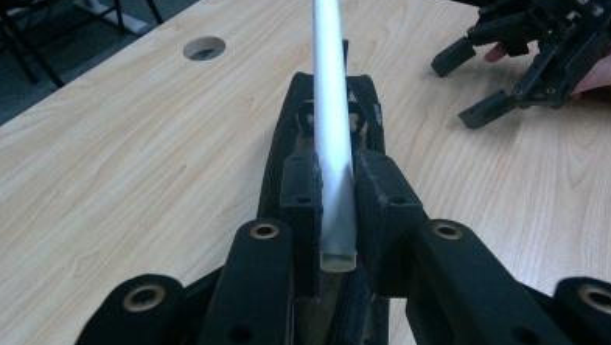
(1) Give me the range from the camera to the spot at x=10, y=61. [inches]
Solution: 56.3 in
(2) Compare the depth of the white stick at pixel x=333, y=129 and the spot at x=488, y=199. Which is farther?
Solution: the spot at x=488, y=199
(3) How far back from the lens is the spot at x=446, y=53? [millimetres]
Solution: 333 mm
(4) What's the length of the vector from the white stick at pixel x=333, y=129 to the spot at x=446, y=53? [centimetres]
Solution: 27.6 cm
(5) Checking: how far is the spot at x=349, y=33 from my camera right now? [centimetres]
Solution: 40.4 cm
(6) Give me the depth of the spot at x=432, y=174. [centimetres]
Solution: 27.7 cm
